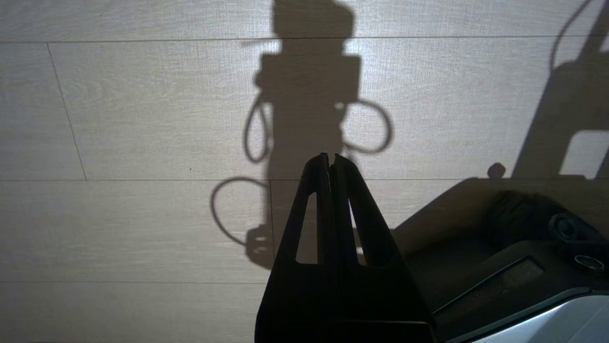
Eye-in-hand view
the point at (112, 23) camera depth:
0.441 meters
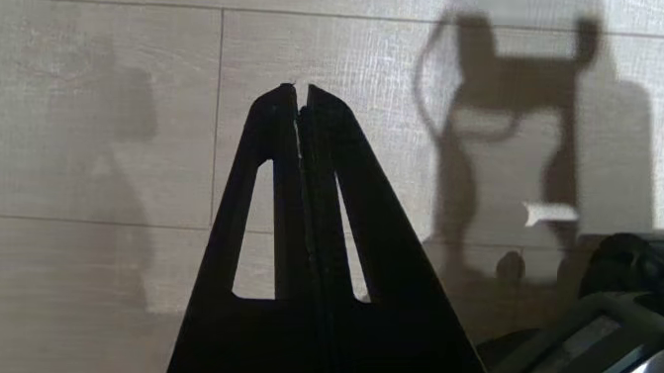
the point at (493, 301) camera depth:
0.639 meters
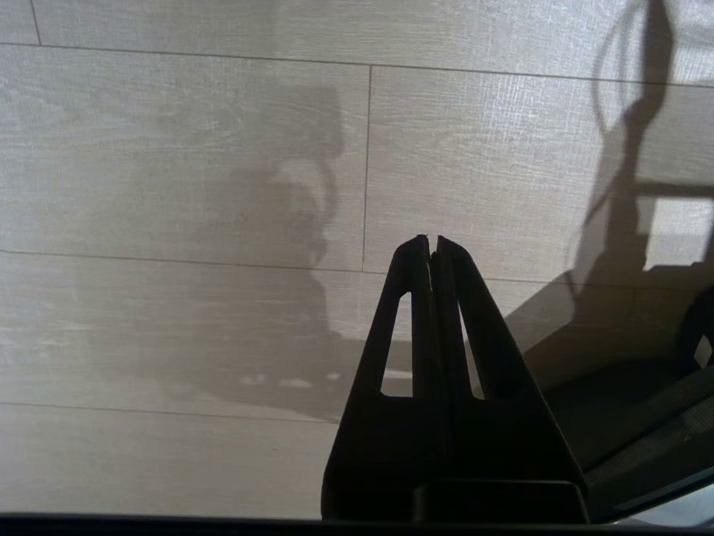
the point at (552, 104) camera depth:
0.430 meters
